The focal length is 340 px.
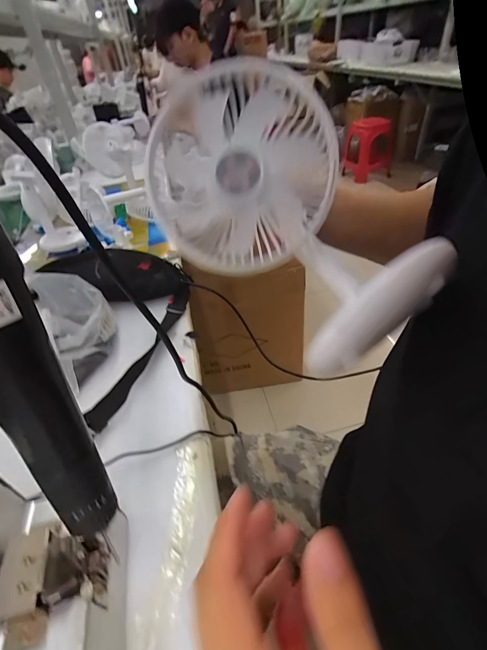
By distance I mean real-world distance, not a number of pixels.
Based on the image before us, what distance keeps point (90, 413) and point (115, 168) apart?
2.658ft

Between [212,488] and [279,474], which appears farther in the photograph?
[279,474]

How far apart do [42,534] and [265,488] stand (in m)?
0.351

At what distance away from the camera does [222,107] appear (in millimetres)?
244

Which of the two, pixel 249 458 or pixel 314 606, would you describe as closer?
pixel 314 606

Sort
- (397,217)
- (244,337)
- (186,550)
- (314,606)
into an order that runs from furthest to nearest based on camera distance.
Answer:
(244,337) > (397,217) > (186,550) > (314,606)

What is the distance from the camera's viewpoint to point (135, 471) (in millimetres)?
356

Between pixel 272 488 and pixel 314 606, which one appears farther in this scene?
pixel 272 488

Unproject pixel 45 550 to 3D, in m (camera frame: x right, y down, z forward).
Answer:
(-0.130, 0.148, 0.221)

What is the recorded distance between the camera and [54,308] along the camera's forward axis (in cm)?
50.6

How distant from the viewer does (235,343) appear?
1225 millimetres

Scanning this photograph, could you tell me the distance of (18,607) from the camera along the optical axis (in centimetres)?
19.9

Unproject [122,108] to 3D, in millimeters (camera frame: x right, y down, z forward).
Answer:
(-739, -1317, 2049)

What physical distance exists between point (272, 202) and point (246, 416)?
122.2 centimetres

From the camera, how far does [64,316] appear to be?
520 millimetres

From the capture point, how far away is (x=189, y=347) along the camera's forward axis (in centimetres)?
49.7

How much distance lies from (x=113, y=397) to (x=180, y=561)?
19.5 centimetres

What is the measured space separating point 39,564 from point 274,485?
0.356m

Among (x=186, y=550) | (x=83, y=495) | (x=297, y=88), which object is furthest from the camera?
(x=186, y=550)

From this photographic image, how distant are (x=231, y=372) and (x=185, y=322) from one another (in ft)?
2.604

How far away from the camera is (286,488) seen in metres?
0.499

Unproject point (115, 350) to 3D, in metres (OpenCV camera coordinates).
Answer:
(-0.200, 0.039, 0.523)

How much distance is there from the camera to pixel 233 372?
1.312 meters
